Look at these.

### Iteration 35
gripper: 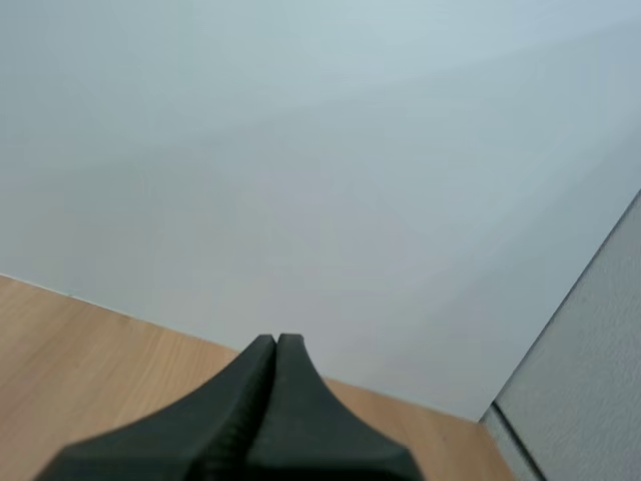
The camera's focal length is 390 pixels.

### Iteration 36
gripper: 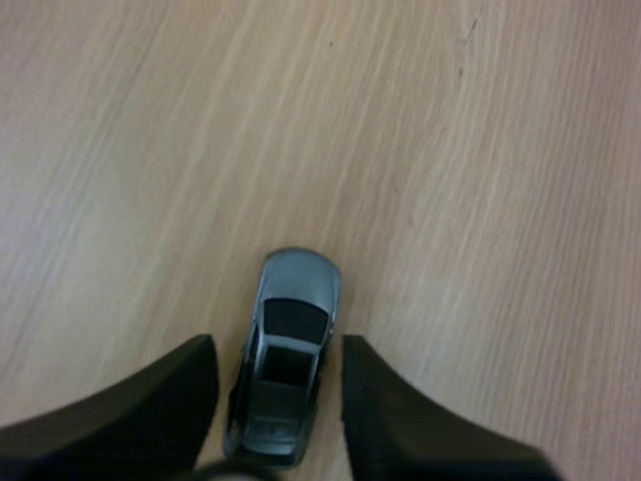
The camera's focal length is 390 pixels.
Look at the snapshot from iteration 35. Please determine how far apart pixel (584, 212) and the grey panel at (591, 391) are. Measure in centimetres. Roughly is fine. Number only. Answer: 22
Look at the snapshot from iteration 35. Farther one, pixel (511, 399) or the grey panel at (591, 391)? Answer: pixel (511, 399)

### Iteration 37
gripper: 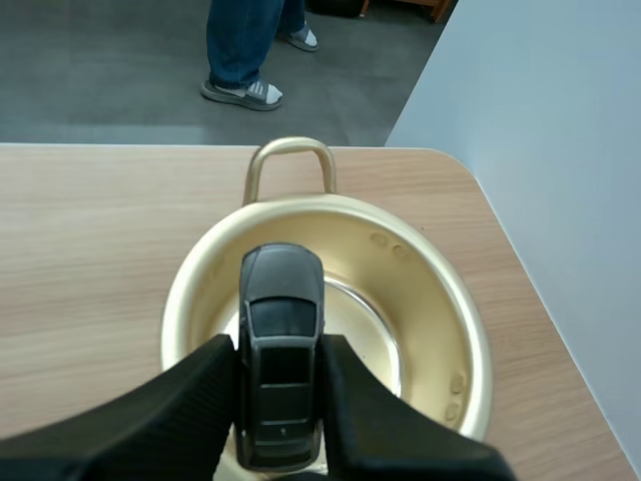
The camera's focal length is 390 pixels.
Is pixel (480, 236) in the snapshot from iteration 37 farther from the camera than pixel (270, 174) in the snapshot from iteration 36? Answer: Yes
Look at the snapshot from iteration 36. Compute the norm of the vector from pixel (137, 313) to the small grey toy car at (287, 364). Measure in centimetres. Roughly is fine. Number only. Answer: 5
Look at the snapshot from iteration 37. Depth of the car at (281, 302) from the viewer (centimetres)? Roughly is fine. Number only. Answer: 11
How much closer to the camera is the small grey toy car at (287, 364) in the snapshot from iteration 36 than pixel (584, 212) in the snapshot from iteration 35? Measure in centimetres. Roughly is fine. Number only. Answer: 39
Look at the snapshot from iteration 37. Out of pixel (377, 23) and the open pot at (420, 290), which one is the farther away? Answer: pixel (377, 23)
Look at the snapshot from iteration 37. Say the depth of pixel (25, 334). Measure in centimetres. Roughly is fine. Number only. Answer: 21
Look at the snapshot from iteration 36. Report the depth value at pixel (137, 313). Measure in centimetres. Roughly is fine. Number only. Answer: 13
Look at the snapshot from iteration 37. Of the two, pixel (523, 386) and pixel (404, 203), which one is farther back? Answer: pixel (404, 203)
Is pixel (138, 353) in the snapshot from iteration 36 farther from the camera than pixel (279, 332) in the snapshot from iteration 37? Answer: Yes
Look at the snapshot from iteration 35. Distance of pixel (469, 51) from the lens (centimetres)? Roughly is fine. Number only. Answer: 41
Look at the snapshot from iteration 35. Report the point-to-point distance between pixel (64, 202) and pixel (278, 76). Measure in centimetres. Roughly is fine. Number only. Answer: 28
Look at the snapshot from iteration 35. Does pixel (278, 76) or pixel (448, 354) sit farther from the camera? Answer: pixel (448, 354)
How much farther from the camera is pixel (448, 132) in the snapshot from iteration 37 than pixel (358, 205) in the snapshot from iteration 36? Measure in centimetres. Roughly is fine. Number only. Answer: 28
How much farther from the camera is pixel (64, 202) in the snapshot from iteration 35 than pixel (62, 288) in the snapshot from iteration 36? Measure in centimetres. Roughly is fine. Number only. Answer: 31
